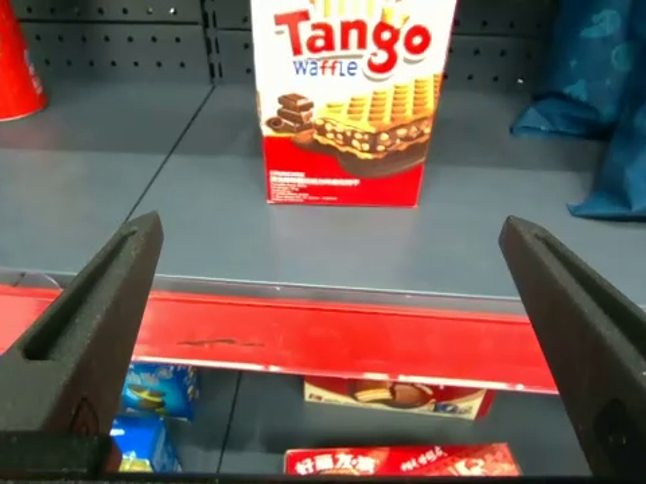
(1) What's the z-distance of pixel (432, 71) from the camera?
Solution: 22.6 centimeters
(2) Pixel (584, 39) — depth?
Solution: 33.0 centimeters
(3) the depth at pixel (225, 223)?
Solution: 26.8 centimeters
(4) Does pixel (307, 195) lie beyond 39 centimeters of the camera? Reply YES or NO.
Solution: NO
